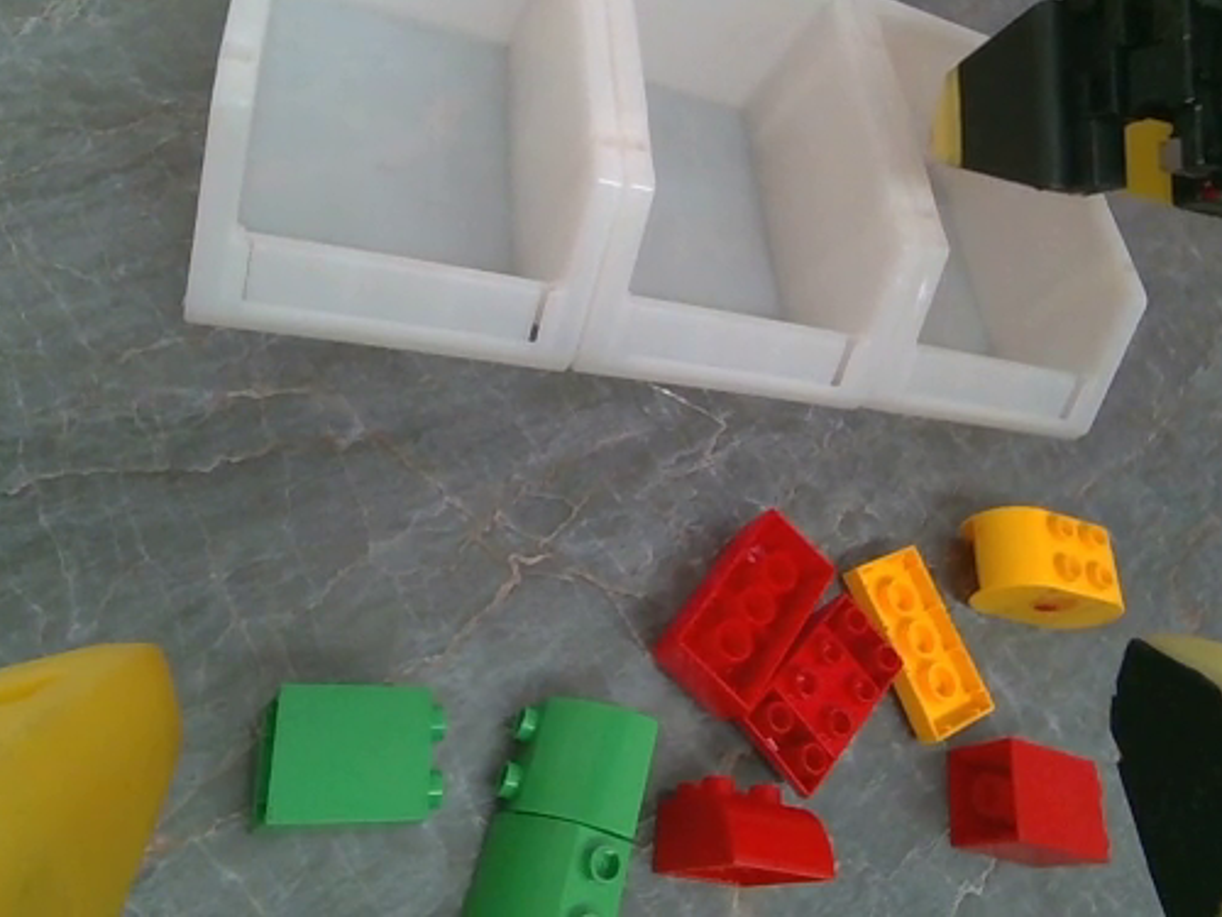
Would pushing the green block near (348, 747) to the left, as seen from the camera, move it toward the green brick near (543, 866)?
[A] no
[B] yes
Answer:
A
Does the green brick near (543, 866) sit sideways between the green block near (348, 747) and the image's left edge?
[A] yes
[B] no
Answer:
B
